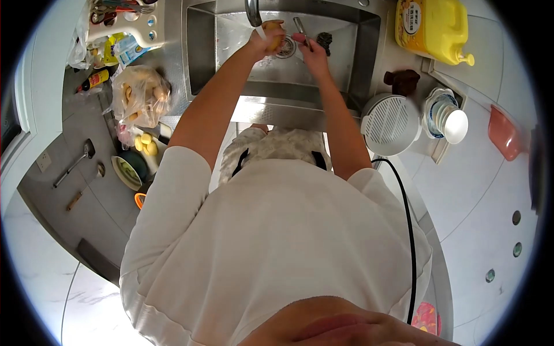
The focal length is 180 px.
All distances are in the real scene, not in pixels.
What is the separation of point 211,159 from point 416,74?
668 millimetres

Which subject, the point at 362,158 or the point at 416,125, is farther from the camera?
the point at 416,125

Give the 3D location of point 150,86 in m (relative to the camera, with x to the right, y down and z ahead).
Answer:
(-0.447, -0.310, 0.496)

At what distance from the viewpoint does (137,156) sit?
81.7cm

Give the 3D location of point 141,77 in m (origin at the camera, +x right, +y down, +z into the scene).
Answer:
(-0.474, -0.340, 0.460)

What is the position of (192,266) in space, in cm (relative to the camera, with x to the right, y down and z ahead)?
(-9.1, 11.4, 17.1)

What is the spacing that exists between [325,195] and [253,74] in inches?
25.35

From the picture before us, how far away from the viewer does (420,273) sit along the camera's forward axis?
0.456 feet

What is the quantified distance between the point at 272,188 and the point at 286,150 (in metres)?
0.22

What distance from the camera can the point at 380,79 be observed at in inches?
17.45

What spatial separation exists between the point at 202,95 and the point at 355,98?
542 millimetres

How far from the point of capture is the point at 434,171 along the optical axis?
760 millimetres

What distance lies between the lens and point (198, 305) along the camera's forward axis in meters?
0.14

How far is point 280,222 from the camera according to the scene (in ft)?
0.78

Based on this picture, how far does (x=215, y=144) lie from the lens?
0.32 metres

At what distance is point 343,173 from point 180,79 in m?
0.64

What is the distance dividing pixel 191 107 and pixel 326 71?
337 millimetres

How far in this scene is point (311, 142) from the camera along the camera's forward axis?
1.864ft

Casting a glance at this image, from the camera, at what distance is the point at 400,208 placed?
23.0cm
